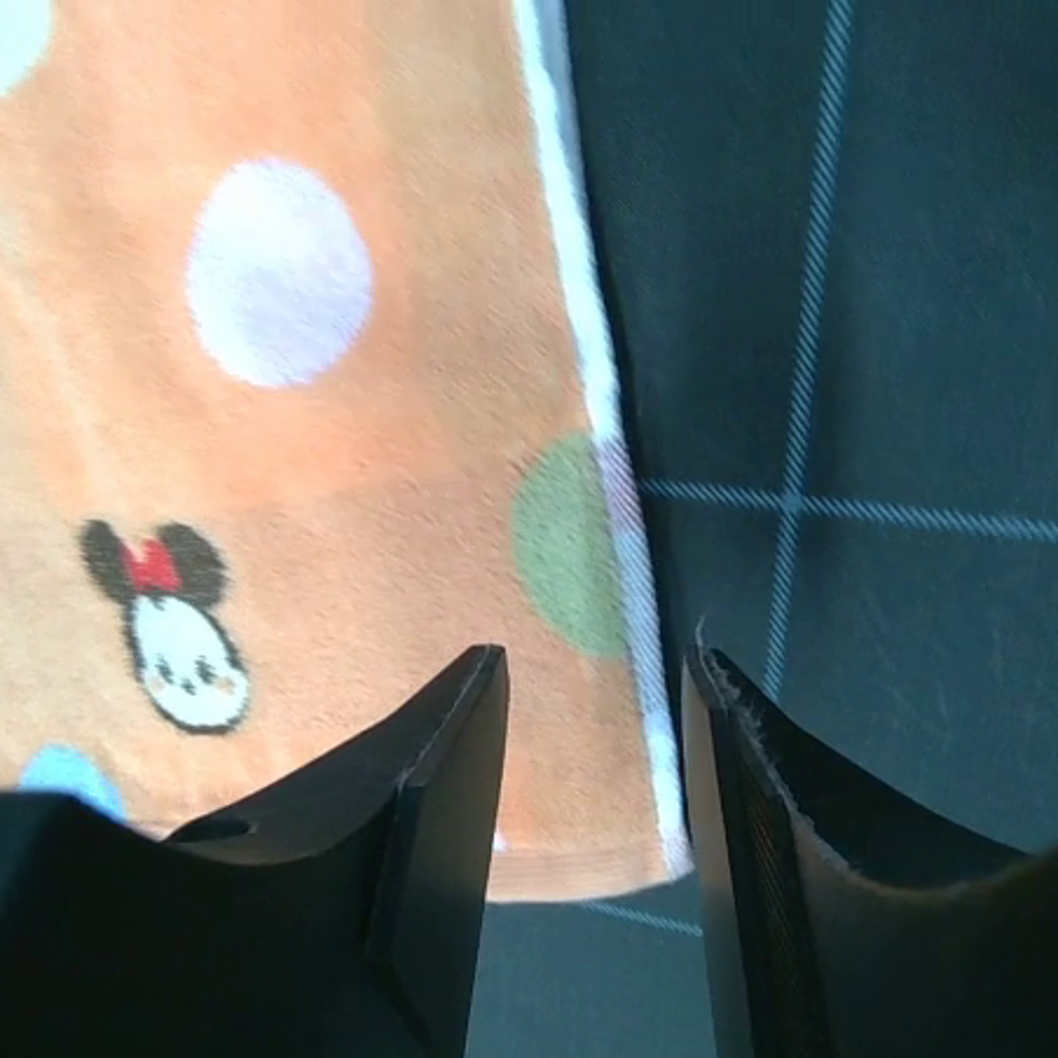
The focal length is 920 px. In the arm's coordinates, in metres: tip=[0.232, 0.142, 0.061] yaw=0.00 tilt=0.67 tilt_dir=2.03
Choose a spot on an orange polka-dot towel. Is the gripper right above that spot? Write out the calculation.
Orange polka-dot towel: at (237, 403)
Spot straight below the gripper: (670, 585)
Gap right in the picture ~ -0.096 m
Gap up in the picture ~ 0.035 m
Picture right, in the arm's axes = (cos(yaw), sin(yaw)) = (cos(0.00), sin(0.00)) = (1.000, 0.000)
Picture up, in the arm's axes = (-sin(yaw), cos(yaw)) = (0.000, 1.000)
Move = gap right * picture right + gap up * picture up = -0.096 * (1.000, 0.000) + 0.035 * (0.000, 1.000) = (-0.096, 0.035) m
Target = tip + move = (0.232, 0.142) + (-0.096, 0.035) = (0.136, 0.177) m
Distance to move = sqrt((-0.096)**2 + 0.035**2) = 0.102 m
Lined up (within 0.02 m)? 0.102 >= 0.02, so no
